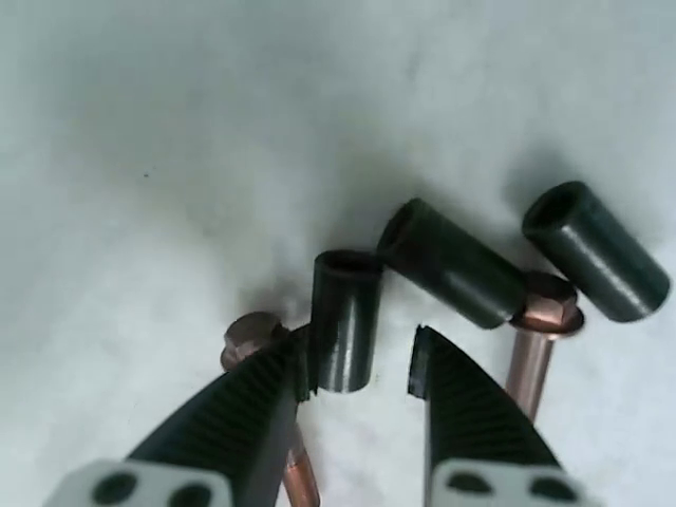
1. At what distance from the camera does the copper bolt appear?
roughly 5.5 in
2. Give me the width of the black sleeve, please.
roughly 0.7 in
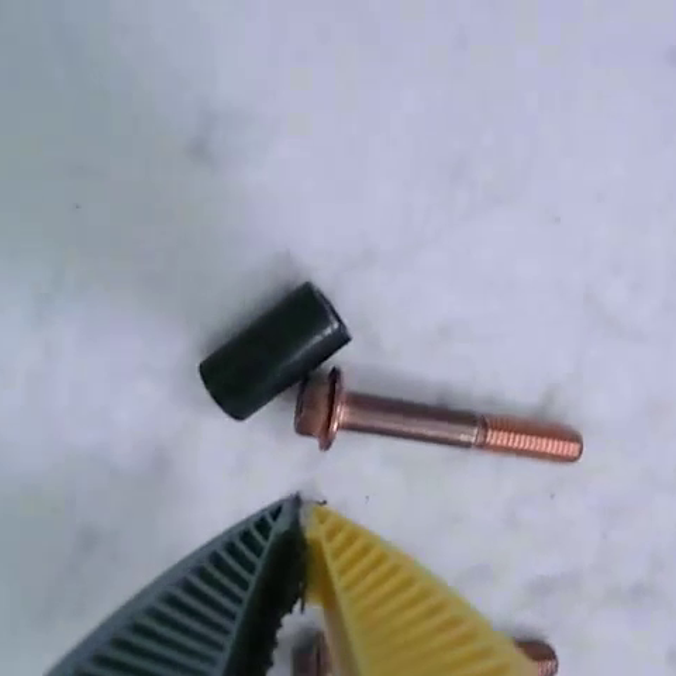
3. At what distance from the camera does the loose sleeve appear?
roughly 5.2 in
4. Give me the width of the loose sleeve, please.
roughly 0.7 in
